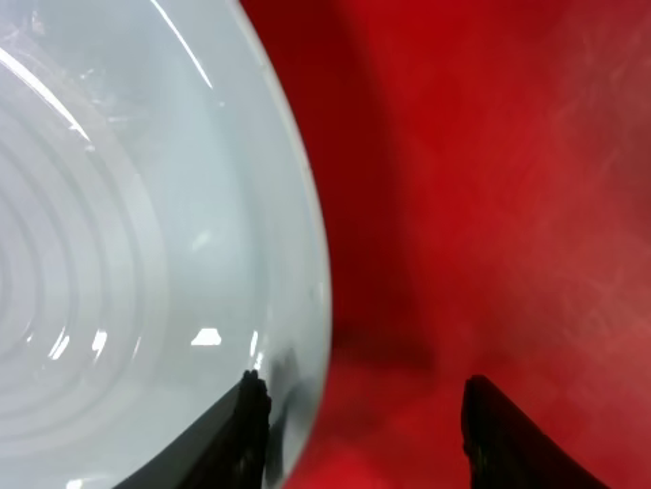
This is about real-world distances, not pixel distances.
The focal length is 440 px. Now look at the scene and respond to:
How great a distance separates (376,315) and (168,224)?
0.049 m

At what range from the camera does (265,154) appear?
8.3 centimetres

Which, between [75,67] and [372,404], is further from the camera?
[372,404]

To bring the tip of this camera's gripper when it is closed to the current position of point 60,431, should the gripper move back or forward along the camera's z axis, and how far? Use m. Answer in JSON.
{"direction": "forward", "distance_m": 0.019}

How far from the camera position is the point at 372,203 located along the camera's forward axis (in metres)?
0.092

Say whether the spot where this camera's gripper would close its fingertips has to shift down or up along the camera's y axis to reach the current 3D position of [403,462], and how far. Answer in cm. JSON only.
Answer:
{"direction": "down", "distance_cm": 2.5}

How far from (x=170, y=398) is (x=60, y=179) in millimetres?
54

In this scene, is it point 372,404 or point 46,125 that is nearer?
point 46,125

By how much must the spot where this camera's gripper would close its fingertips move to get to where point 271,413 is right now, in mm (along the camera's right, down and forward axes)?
(-19, 3, 1)

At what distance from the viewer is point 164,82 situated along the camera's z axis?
82mm

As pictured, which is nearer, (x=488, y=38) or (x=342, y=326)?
(x=488, y=38)

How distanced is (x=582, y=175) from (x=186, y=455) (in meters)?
0.088

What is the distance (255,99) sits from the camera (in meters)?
0.080

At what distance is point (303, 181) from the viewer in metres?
0.083

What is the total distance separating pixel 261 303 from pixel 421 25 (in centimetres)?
6.3

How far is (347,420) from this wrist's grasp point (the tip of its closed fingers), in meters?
0.022

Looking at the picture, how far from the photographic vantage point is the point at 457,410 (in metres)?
0.109

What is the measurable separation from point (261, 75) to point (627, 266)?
0.284 feet

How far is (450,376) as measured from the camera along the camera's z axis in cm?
10.6

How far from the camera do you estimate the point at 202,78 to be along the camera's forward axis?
8.1cm

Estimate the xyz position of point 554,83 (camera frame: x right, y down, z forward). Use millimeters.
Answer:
(44, -31, 81)

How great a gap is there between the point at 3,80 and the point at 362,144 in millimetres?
67

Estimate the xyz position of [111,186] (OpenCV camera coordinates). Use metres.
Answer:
(-0.042, -0.011, 0.090)

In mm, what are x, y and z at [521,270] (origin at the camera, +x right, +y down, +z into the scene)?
(44, 6, 95)

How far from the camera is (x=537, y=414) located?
10.7cm
